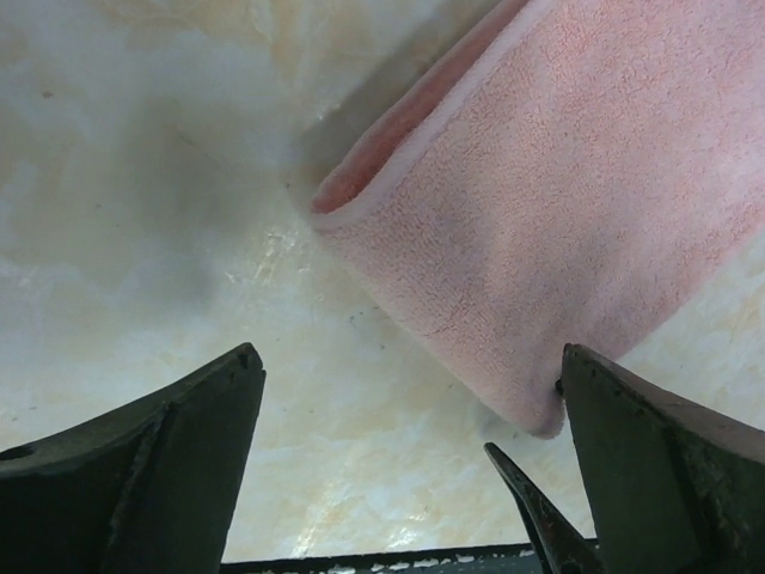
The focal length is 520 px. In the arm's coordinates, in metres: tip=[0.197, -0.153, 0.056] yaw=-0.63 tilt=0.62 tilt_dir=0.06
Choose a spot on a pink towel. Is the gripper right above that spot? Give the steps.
Pink towel: pixel (618, 128)
Spot straight below the gripper: (345, 285)
Error right in the picture ≈ 0.110 m
Error up in the picture ≈ 0.048 m
Picture right, in the arm's axes = (cos(yaw), sin(yaw)) = (cos(-0.63), sin(-0.63)) = (0.808, -0.589)
Picture up, in the arm's axes = (-sin(yaw), cos(yaw)) = (0.589, 0.808)
Move = error right × picture right + error up × picture up = 0.110 × (0.808, -0.589) + 0.048 × (0.589, 0.808) = (0.117, -0.026) m
Target = tip + move = (0.197, -0.153) + (0.117, -0.026) = (0.314, -0.179) m
Distance to move = √(0.117² + (-0.026)²) = 0.120 m
Lined up (within 0.02 m)? 0.120 ≥ 0.02, so no
